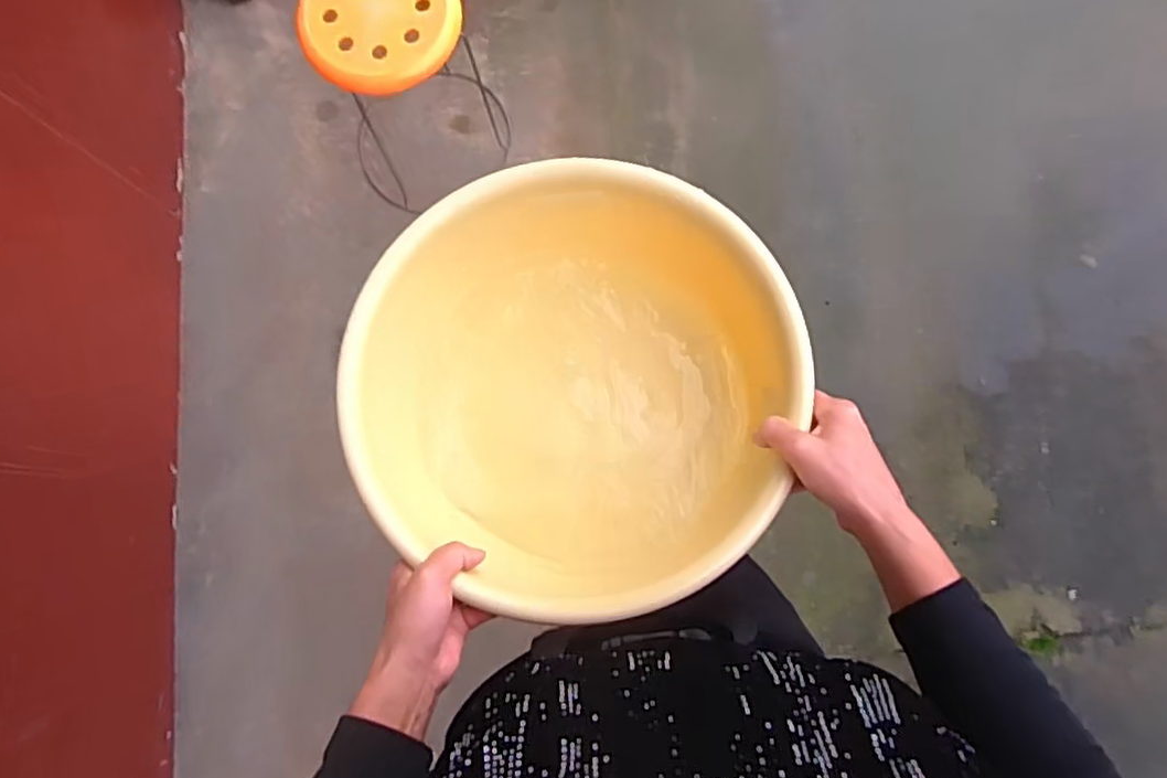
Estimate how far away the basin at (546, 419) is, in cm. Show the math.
Edge pixels: (336, 389), (814, 389)
True size: about 41.6 cm
Apparent size = 814 - 336 = 478 px
Focal length: about 700 px
Distance from the camera = focal length * true size / apparent size = 700 * 41.6 / 478 = 60.9 cm
